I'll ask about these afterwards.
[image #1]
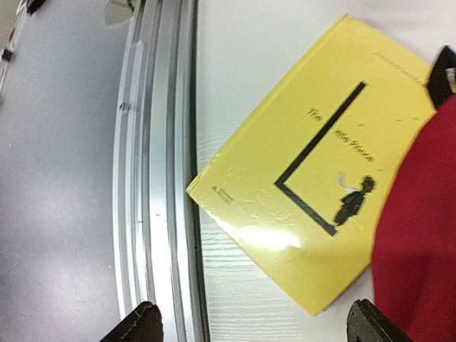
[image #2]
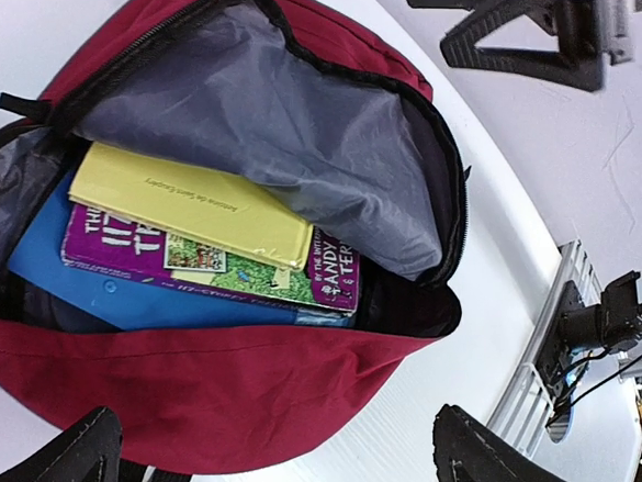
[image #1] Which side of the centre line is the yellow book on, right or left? Right
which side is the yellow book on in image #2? Left
